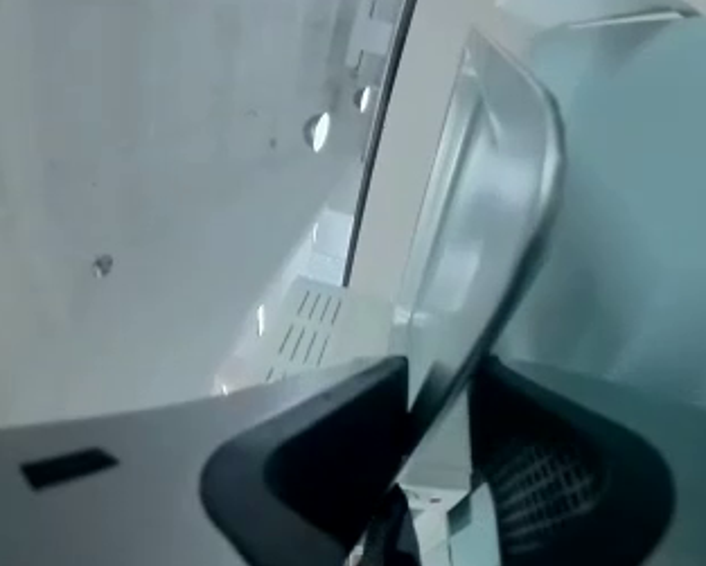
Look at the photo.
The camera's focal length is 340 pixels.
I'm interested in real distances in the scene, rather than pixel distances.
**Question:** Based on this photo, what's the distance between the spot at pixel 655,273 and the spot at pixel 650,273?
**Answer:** 5 mm

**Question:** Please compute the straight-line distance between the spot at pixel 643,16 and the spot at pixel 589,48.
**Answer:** 103 mm

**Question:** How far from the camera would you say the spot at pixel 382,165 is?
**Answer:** 766 mm

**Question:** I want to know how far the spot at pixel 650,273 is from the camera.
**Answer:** 166 mm

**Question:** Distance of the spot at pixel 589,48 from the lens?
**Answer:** 257 mm

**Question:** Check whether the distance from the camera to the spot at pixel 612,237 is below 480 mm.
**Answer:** yes

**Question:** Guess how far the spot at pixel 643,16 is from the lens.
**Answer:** 162 mm

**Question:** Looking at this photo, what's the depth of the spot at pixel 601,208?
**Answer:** 225 mm

